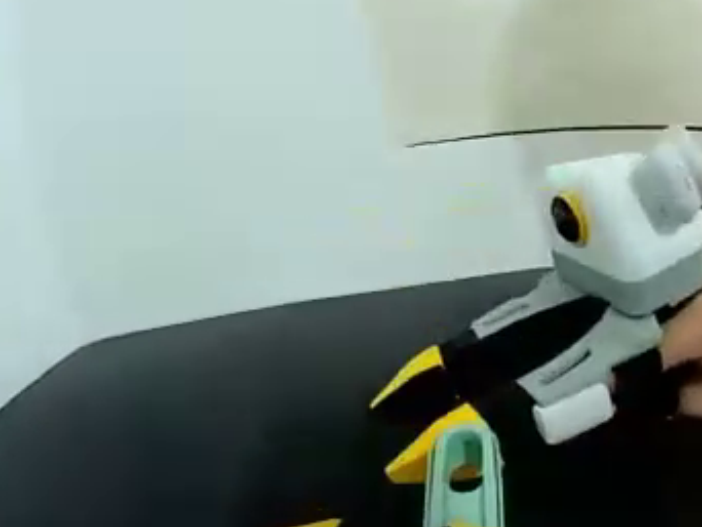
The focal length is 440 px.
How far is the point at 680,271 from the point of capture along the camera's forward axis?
14.2 cm

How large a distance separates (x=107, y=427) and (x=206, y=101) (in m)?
0.355

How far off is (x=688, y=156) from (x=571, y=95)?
30.9 centimetres

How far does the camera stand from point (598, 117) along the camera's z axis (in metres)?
0.392

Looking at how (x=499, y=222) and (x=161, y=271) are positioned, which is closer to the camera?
(x=499, y=222)

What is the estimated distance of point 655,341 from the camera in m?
0.143

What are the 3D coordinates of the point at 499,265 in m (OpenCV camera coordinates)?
(0.159, 0.000, 0.450)

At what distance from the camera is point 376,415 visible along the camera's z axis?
245mm

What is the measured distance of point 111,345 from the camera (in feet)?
1.711

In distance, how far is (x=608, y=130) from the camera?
15.50 inches

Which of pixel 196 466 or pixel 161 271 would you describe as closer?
pixel 196 466

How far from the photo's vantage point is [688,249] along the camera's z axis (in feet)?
0.459

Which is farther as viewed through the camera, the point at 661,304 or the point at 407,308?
the point at 407,308

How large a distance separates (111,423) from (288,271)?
0.259 metres

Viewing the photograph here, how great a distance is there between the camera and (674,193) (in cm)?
13.3

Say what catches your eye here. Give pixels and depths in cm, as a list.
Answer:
- black matte tabletop [136, 437]: 27.8 cm

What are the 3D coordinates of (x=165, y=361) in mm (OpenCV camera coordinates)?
(-195, 96, 415)

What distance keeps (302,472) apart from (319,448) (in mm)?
22
